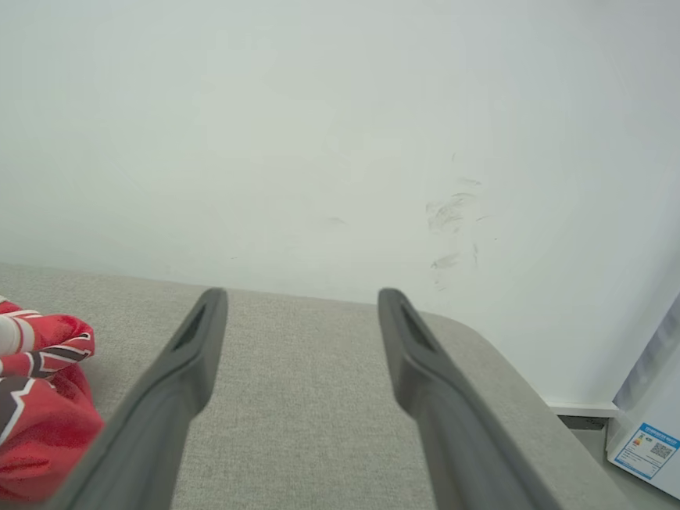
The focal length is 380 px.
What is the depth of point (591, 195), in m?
0.647
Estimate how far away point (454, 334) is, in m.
0.495
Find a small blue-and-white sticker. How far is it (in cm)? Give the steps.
Pixel: (649, 448)
Opposite edges: (630, 438), (664, 464)
Apparent size = sqrt((664 - 630)^2 + (464 - 438)^2) = 43 px
True size ≈ 7.9 cm
Distance = focal length * true size / apparent size = 380 * 7.9 / 43 = 69.8 cm
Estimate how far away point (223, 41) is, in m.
0.522
